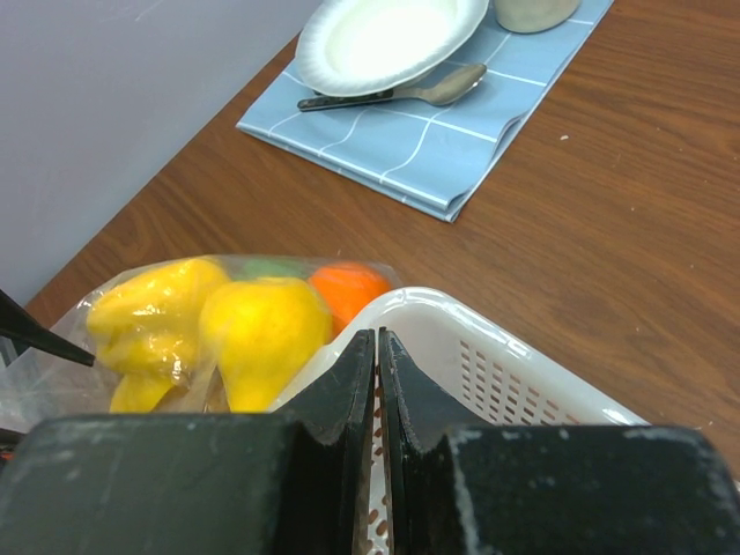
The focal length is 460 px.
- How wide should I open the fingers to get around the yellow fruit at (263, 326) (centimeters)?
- ~6.7 cm
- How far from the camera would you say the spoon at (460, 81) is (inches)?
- ~16.3 in
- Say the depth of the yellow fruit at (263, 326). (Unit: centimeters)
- ~24.6 cm
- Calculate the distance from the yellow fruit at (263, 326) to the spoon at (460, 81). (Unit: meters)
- ~0.302 m
